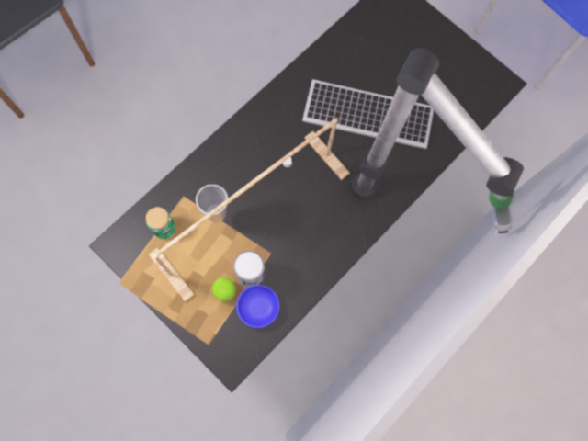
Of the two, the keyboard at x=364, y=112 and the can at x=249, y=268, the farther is the keyboard.
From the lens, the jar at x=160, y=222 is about 4.9 feet away.
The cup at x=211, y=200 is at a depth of 5.0 feet.
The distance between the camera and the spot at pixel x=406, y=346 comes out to 4.6 feet.
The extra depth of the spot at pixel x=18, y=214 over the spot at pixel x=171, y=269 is 3.0 feet.
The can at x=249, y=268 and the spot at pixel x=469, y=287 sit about 1.7 feet from each other.
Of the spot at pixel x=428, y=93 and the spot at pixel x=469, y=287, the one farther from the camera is the spot at pixel x=469, y=287.
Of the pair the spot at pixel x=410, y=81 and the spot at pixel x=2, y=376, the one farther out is the spot at pixel x=2, y=376.
